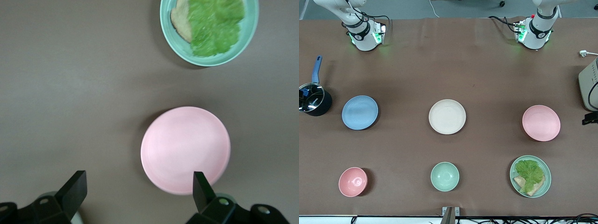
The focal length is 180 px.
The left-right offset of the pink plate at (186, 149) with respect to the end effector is 9.2cm to the right.
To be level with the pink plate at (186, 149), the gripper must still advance 25.4cm.
